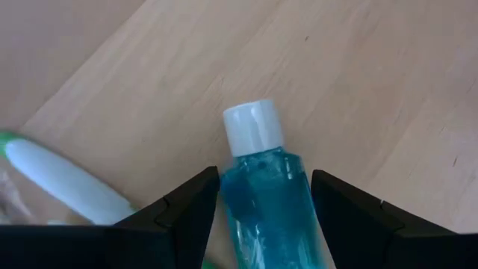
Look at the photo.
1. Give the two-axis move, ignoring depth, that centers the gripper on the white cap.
Left: 0.2 in, up: 1.1 in
